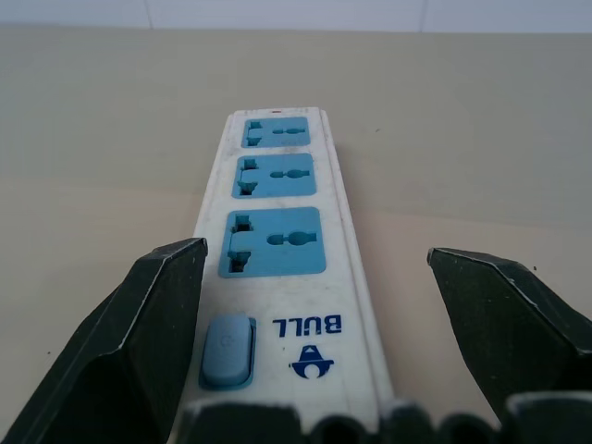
To grasp the blue rocker switch, the gripper must open about 0.5 in.
The span of the blue rocker switch along its longest direction is 0.7 in.
From the viewpoint of this photo, the strip is 4.1 in away.
